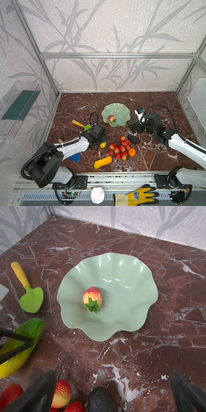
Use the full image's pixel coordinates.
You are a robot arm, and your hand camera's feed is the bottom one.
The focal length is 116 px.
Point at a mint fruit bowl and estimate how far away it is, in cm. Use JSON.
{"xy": [121, 277], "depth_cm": 33.1}
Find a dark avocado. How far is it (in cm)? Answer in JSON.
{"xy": [101, 400], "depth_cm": 19.0}
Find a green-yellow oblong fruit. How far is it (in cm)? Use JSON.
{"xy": [28, 329], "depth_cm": 25.5}
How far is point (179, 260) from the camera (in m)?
0.367
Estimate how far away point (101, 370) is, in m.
0.248
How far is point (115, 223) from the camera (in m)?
0.508
